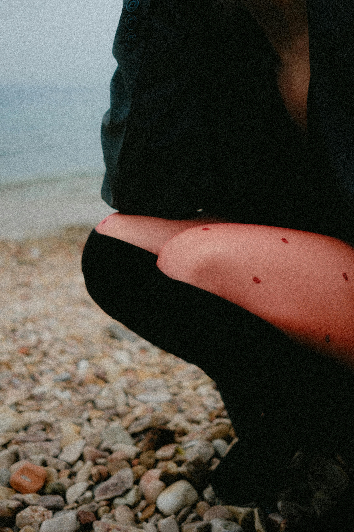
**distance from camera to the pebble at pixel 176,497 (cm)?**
75.9 cm

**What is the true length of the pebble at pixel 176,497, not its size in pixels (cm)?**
6.1 cm

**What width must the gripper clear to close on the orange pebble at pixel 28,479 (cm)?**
4.4 cm

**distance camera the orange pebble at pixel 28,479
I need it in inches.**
30.3 in

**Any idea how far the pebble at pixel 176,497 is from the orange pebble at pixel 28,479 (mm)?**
224 mm

